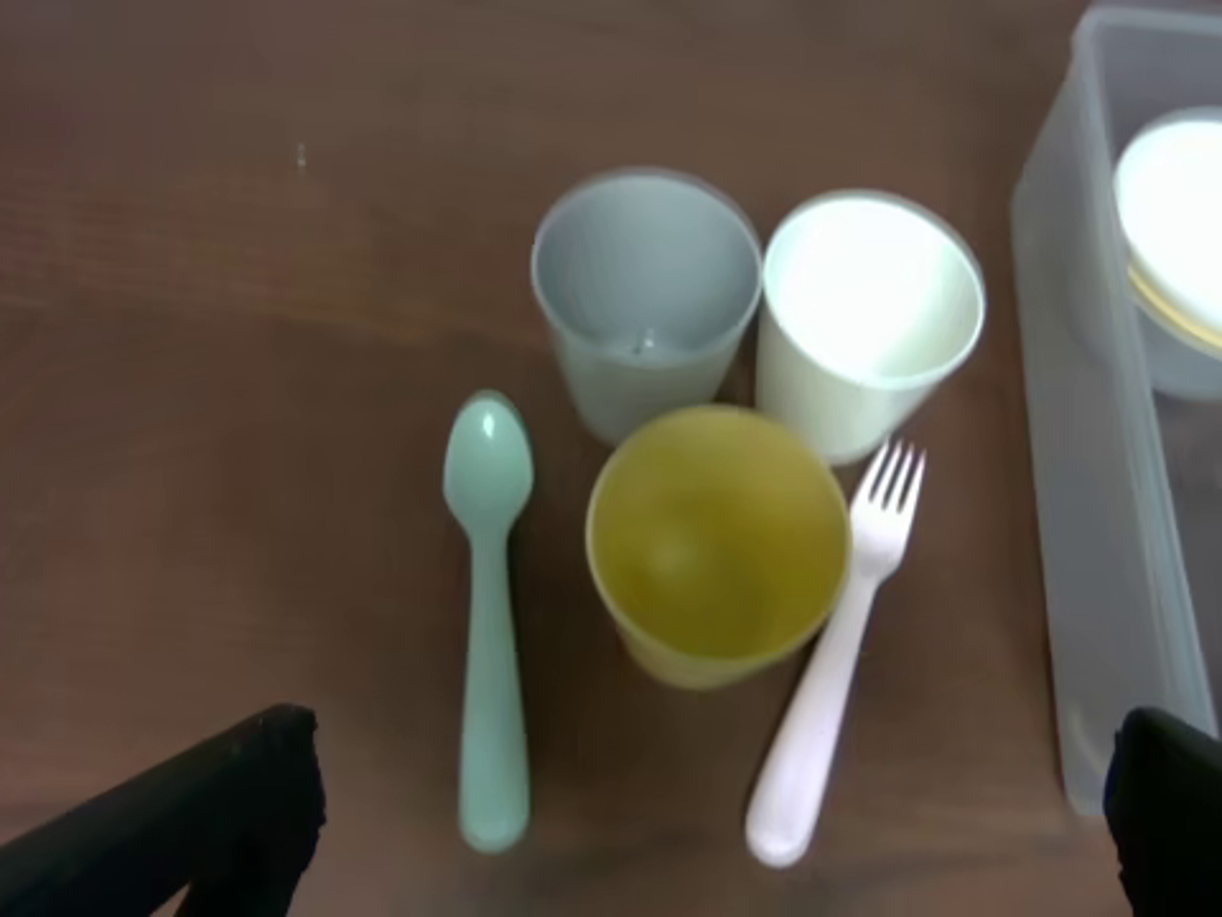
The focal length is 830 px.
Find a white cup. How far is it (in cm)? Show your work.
Pixel: (877, 291)
Opposite edges: (774, 238), (929, 393)
Size in the image = √((929 - 774)² + (393 - 238)²) = 219 px
Physical size ≈ 7.5 cm
Distance = focal length · physical size / size in the image = 830 · 7.5 / 219 = 28.4 cm
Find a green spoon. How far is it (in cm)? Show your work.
Pixel: (490, 459)
Opposite edges: (488, 393), (488, 852)
Size in the image = 852 - 393 = 459 px
Physical size ≈ 16.1 cm
Distance = focal length · physical size / size in the image = 830 · 16.1 / 459 = 29.1 cm
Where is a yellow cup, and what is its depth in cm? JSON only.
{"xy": [716, 523], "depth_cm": 28.9}
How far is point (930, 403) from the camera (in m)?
0.36
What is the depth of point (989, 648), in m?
0.31
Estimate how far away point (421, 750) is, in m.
0.28
